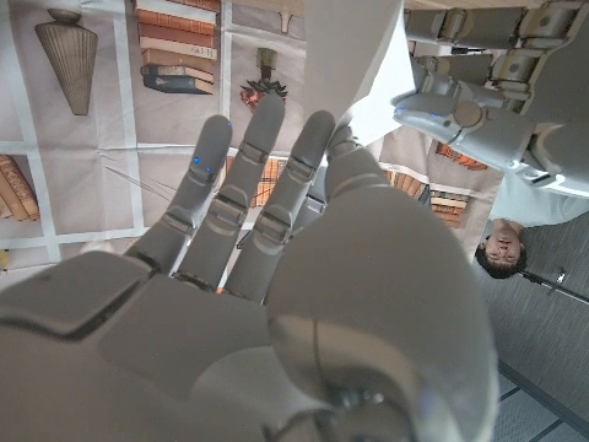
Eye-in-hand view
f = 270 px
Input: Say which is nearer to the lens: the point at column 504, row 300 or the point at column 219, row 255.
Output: the point at column 219, row 255
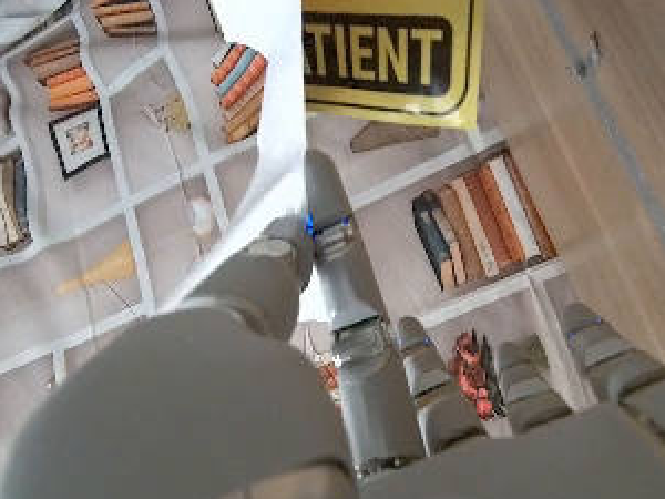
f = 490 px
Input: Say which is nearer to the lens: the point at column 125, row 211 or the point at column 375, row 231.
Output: the point at column 375, row 231
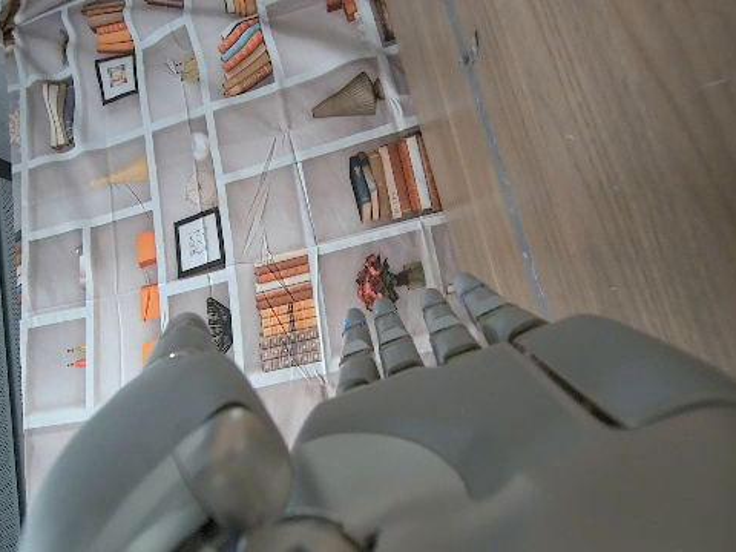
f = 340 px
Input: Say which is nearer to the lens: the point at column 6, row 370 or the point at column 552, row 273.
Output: the point at column 552, row 273
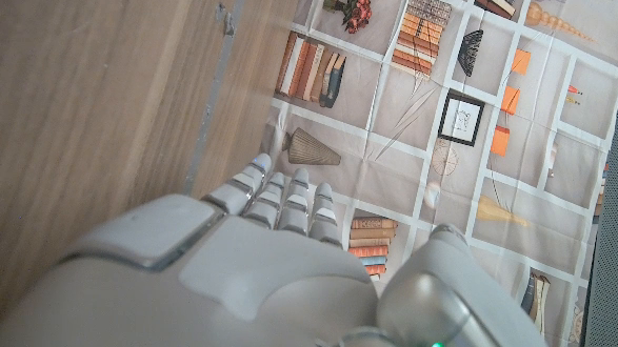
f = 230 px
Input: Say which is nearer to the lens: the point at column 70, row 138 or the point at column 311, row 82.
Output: the point at column 70, row 138
